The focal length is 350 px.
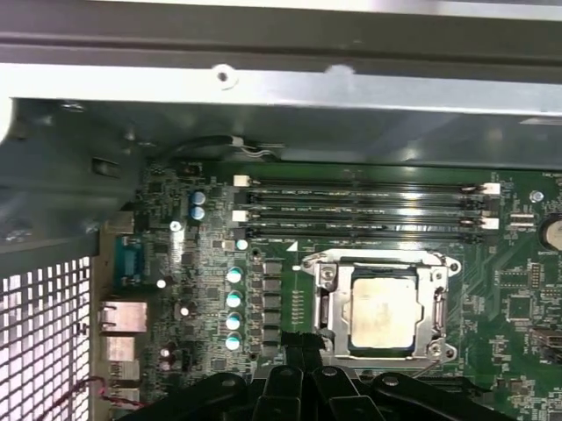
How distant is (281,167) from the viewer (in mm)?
219

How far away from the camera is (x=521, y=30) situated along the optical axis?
0.069m

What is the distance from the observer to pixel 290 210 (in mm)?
219

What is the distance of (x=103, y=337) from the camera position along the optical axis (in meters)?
0.191

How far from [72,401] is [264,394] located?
0.124 metres

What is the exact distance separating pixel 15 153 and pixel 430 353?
23.4 cm

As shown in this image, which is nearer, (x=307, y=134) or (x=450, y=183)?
(x=307, y=134)

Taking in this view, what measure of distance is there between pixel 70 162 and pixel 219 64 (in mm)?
74

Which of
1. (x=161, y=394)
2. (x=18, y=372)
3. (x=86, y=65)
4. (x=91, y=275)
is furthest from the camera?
(x=161, y=394)

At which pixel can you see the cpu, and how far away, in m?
[382, 310], 0.215 m

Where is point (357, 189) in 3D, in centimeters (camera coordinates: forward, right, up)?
(22.0, 4.9, 1.7)

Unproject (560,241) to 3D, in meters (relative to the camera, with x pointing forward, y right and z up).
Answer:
(0.219, 0.179, -0.017)

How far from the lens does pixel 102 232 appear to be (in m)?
0.192

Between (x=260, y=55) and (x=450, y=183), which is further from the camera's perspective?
(x=450, y=183)

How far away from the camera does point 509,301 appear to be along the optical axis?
0.225 m

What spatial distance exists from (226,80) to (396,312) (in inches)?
7.48

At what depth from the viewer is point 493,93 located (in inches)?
2.75

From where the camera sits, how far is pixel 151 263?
0.220 metres
